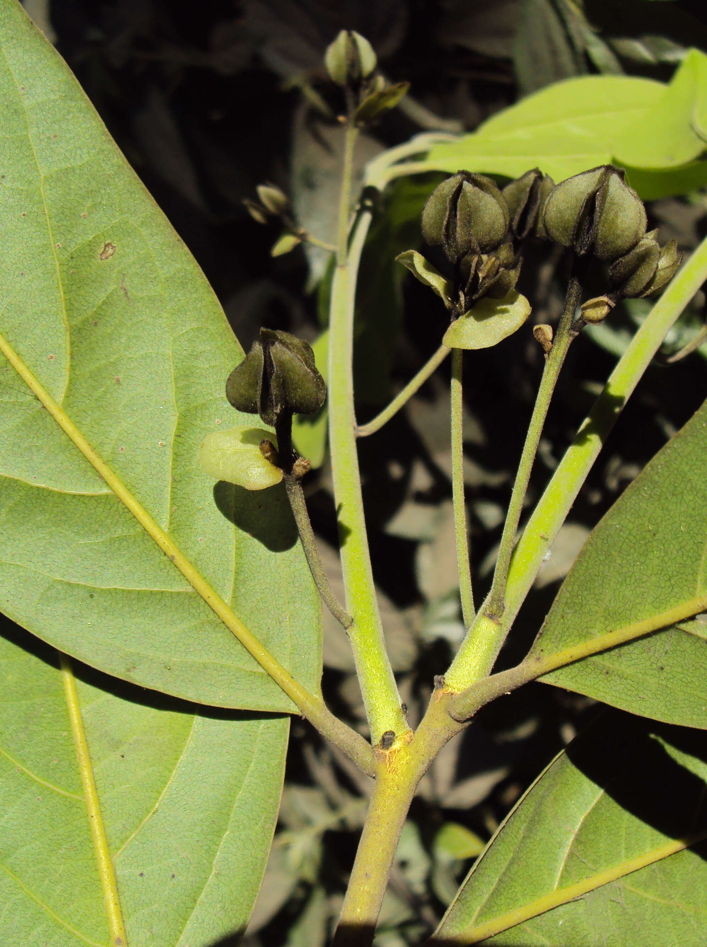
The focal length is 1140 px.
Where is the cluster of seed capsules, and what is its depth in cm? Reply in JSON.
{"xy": [551, 218], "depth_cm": 13.0}
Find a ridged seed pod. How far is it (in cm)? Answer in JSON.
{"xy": [595, 214], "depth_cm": 12.7}
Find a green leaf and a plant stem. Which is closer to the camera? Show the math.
Green leaf: pixel (553, 129), depth ≈ 18.2 cm
Plant stem: pixel (347, 479), depth ≈ 15.7 cm
Depths: 15.7 < 18.2
Answer: plant stem
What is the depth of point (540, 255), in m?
0.22
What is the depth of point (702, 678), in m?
0.14
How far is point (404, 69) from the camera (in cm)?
24.4
